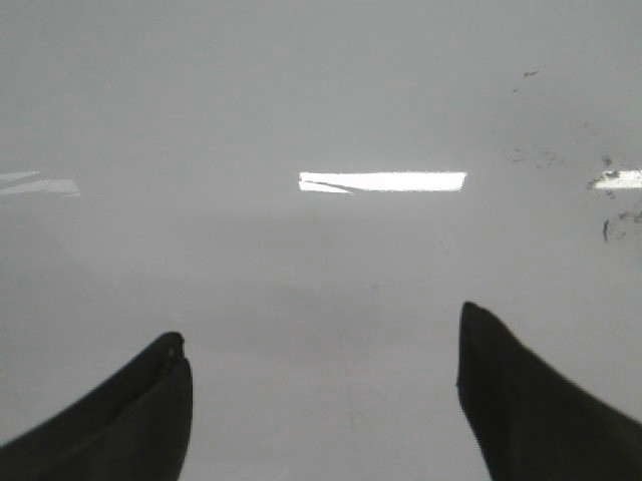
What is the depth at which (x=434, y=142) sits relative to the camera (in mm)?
344

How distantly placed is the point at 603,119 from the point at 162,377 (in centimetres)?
34.6

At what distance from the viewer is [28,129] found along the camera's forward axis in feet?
1.176

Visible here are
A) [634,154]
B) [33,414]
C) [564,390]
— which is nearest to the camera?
[564,390]

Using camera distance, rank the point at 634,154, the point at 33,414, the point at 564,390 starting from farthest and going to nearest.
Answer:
the point at 33,414 > the point at 634,154 > the point at 564,390

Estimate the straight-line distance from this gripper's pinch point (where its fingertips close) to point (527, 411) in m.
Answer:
0.046

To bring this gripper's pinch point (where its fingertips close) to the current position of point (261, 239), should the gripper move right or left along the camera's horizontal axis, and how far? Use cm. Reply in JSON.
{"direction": "left", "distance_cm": 4.3}

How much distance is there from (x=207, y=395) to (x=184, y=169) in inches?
6.48

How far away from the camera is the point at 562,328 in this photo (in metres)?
0.344

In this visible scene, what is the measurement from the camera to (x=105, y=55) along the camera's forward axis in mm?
353

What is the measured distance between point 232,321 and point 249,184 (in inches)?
3.89

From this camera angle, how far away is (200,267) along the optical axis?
1.167ft

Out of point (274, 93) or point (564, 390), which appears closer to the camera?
point (564, 390)

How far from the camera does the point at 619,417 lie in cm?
7.5

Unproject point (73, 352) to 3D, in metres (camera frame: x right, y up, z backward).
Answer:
(-0.180, -0.091, -0.368)

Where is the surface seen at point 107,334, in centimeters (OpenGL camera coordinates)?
(-15.4, -7.7, -36.5)

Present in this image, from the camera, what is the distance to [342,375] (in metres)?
0.353

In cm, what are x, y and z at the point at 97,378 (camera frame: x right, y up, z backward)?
(-16.2, -11.0, -36.8)

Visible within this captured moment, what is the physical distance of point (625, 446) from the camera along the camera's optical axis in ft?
0.218

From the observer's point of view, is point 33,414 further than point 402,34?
Yes

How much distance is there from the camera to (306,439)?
1.176ft

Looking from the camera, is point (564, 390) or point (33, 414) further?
point (33, 414)

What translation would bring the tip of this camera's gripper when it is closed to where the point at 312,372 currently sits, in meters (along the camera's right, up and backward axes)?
(-0.007, -0.071, -0.238)

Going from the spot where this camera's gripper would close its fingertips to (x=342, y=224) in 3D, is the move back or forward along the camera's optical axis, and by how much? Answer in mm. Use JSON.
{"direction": "forward", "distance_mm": 232}

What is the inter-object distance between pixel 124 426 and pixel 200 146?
29.0cm
